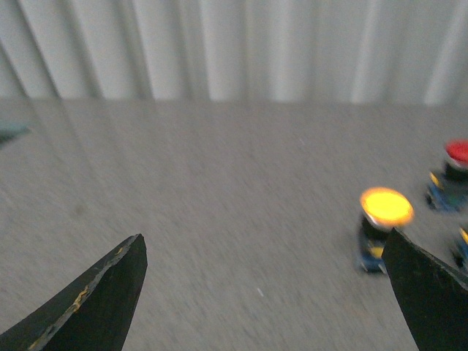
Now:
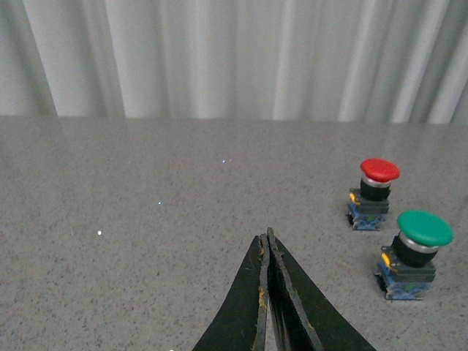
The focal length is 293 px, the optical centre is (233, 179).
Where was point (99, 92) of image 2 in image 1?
[188, 77]
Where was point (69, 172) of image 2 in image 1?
[167, 147]
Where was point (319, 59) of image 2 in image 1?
[406, 38]
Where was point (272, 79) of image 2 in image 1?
[353, 61]
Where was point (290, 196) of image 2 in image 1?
[367, 176]
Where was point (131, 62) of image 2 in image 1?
[217, 49]
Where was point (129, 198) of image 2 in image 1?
[219, 170]
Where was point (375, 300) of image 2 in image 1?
hidden
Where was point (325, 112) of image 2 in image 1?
[408, 95]
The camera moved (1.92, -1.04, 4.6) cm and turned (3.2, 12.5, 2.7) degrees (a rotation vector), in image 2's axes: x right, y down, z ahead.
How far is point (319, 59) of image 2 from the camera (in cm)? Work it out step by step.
Same point in image 1: (406, 38)
Lens distortion: small
Without the rotation = (406, 38) rotated by (-3.2, -12.5, -2.7) degrees = (320, 64)
Parallax in y = 64 - 59 = 5 px, too small to triangulate
Depth by eye ~ 58.2 cm
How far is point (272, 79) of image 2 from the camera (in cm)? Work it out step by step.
Same point in image 1: (353, 61)
Lens distortion: small
Without the rotation = (353, 61) rotated by (-3.2, -12.5, -2.7) degrees = (277, 82)
Parallax in x = 277 - 272 = 5 px, too small to triangulate
Depth by eye ~ 59.2 cm
